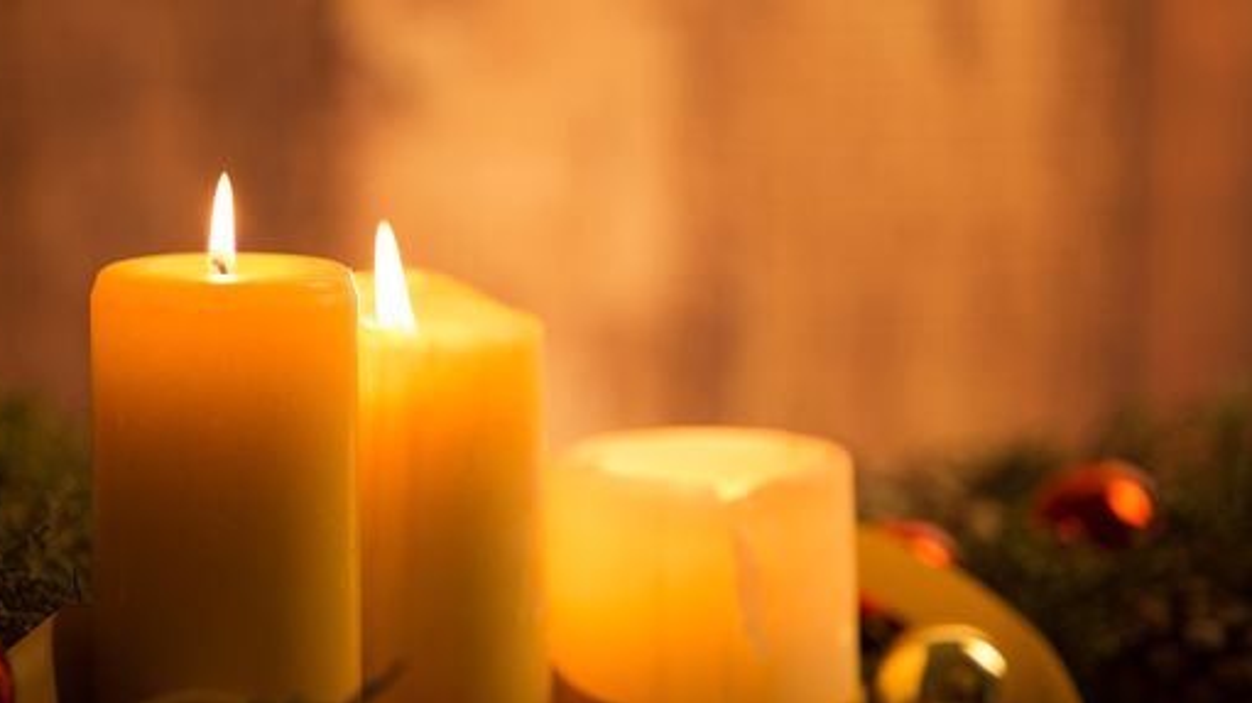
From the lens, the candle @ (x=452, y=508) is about 77.7 cm away.
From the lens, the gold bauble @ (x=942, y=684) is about 85.7 cm away.
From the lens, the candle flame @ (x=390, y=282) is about 79.0 cm away.
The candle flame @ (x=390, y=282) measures 0.8 cm across.
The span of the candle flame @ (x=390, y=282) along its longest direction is 3.0 cm.
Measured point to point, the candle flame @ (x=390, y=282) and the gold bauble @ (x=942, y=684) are 21.1 cm apart.
